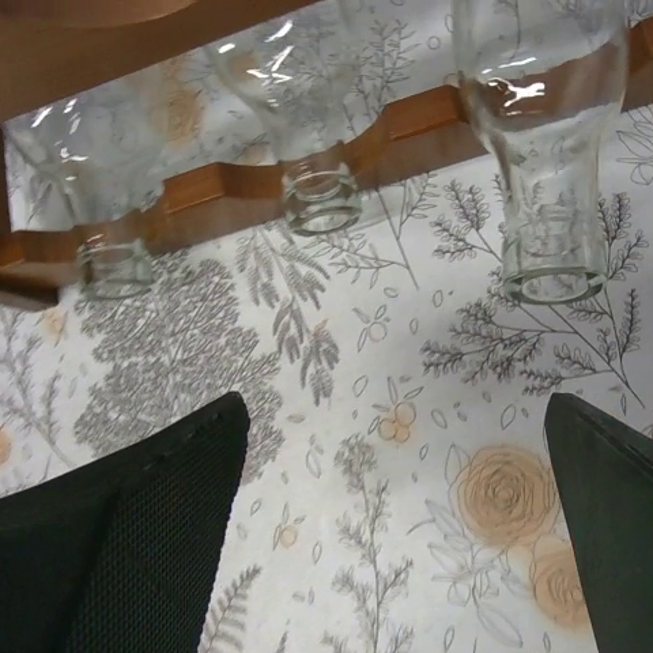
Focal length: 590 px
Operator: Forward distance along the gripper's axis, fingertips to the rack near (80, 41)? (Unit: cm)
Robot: 6.5
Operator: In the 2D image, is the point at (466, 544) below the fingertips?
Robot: yes
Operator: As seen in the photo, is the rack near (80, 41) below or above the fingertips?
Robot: above
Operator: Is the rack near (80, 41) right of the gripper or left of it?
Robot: left
